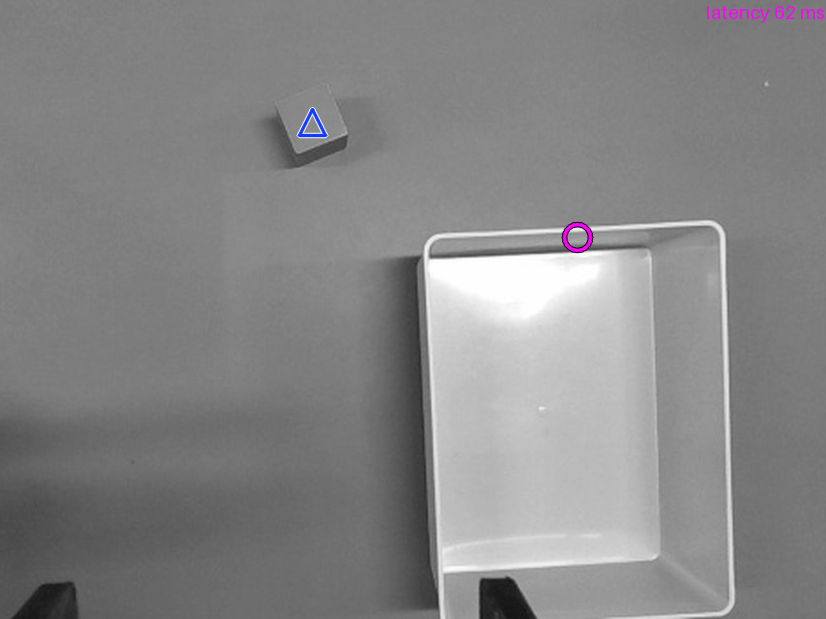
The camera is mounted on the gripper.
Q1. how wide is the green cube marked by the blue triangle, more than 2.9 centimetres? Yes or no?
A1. Yes.

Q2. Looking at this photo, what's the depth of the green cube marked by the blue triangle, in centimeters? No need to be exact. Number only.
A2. 59

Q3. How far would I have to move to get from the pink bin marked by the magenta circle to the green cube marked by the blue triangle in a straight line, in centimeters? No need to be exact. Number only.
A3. 24

